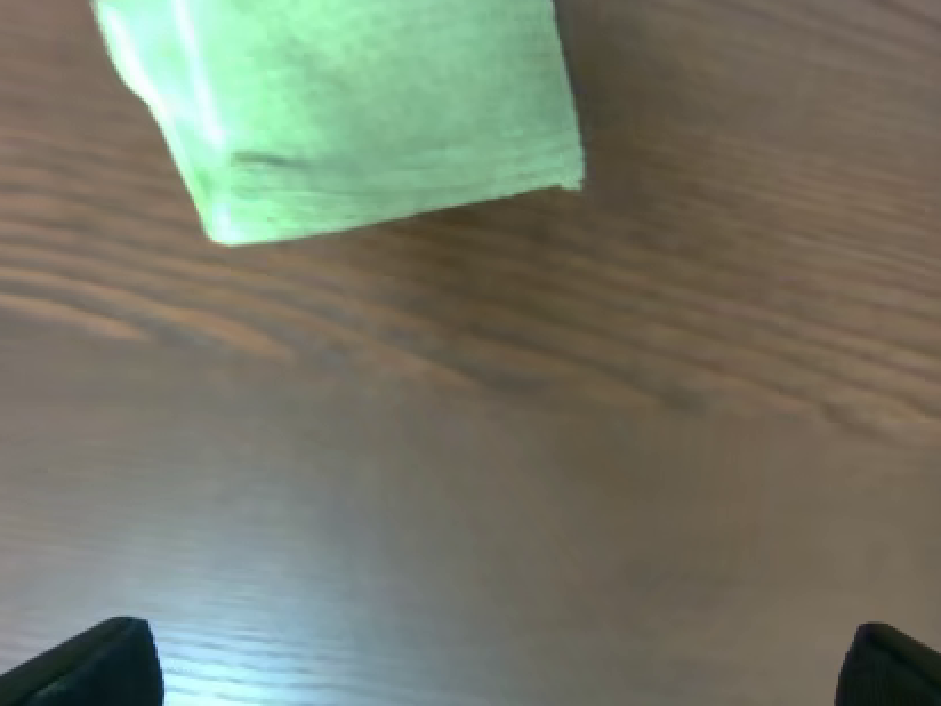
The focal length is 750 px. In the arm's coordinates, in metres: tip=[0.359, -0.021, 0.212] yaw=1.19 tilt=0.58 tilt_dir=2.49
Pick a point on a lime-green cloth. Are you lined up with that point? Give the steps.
Lime-green cloth: pixel (362, 101)
Spot straight below the gripper: (396, 527)
Error right in the picture ≈ -0.020 m
Error up in the picture ≈ 0.168 m
Picture right, in the arm's axes = (cos(yaw), sin(yaw)) = (cos(1.19), sin(1.19)) = (0.372, 0.928)
Picture up, in the arm's axes = (-sin(yaw), cos(yaw)) = (-0.928, 0.372)
Move = error right * picture right + error up * picture up = -0.020 * (0.372, 0.928) + 0.168 * (-0.928, 0.372) = (-0.163, 0.044) m
Target = tip + move = (0.359, -0.021) + (-0.163, 0.044) = (0.196, 0.023) m
Distance to move = sqrt((-0.163)^2 + 0.044^2) = 0.169 m
Lined up (within 0.02 m)? 0.169 >= 0.02, so no
